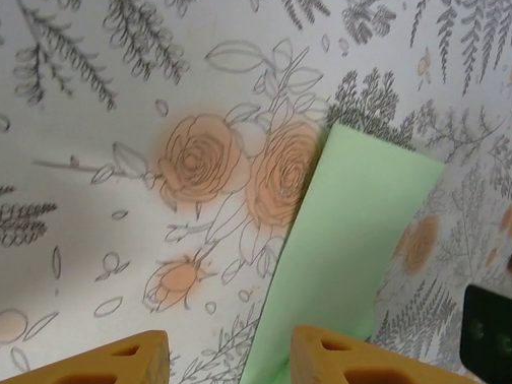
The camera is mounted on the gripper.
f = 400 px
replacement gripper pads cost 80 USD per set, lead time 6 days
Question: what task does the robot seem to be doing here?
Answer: probably handling a green strip

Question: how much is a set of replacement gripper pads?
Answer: A set of replacement gripper pads costs 80 USD.

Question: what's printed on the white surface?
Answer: orange flowers and grey leafy sprigs

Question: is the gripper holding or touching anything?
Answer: maybe the green strip, contact isn't clear

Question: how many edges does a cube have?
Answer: 12 edges

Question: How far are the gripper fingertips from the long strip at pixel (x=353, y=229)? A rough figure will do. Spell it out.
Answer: eleven centimetres

